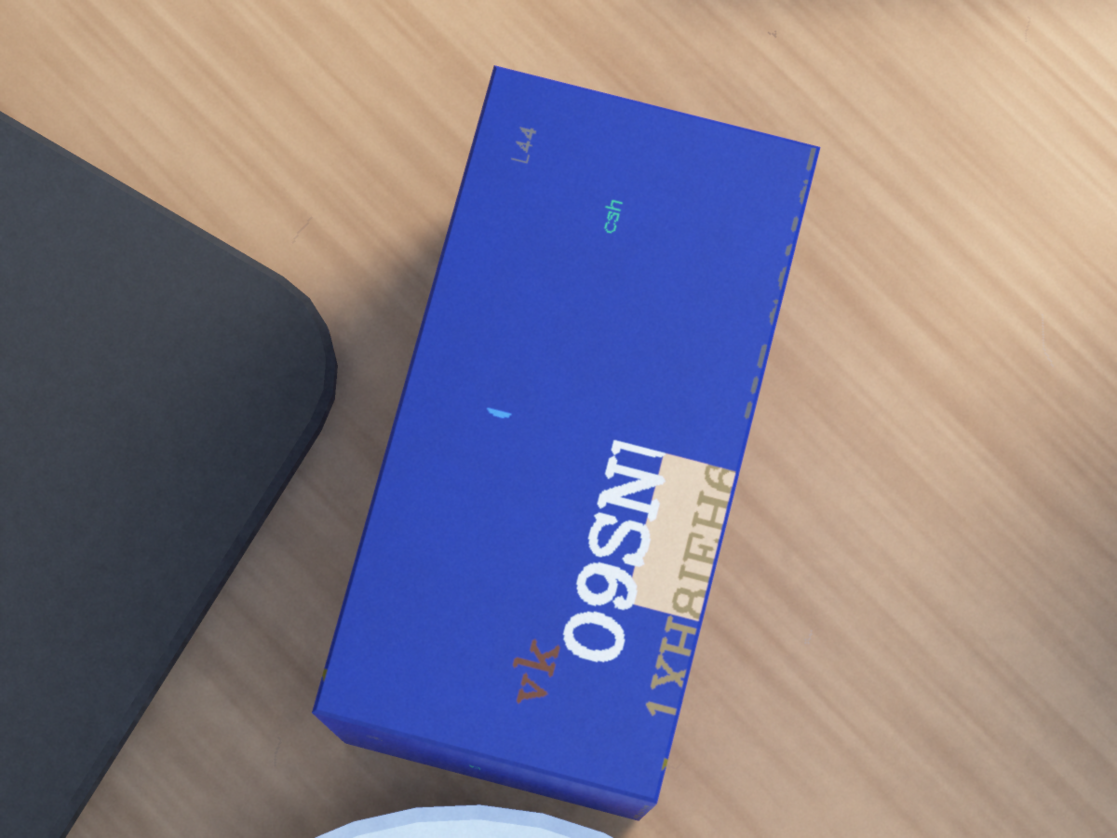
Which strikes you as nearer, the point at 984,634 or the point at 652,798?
the point at 652,798

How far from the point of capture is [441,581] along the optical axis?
45.2 centimetres

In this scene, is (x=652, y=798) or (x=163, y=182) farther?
(x=163, y=182)

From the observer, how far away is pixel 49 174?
21.36 inches

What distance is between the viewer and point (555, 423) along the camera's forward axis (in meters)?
0.458

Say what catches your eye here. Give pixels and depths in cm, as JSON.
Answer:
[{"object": "box", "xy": [568, 445], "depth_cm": 45.7}]

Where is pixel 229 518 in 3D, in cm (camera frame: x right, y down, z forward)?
(-7.3, 2.2, 52.6)

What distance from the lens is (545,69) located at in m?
0.560

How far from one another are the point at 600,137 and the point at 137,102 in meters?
0.140

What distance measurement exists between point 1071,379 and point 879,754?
0.098 meters

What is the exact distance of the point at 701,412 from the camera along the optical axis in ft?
1.506

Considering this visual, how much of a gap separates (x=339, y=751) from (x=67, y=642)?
6.5 cm

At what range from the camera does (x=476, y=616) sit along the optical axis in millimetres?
450

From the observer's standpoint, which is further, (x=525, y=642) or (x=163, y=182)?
(x=163, y=182)

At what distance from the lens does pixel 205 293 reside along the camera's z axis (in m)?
0.537

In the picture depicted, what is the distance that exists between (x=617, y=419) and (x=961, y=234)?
132 mm

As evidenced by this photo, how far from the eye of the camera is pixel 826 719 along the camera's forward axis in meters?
0.528

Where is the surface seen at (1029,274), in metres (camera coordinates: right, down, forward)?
(0.110, -0.034, 0.550)
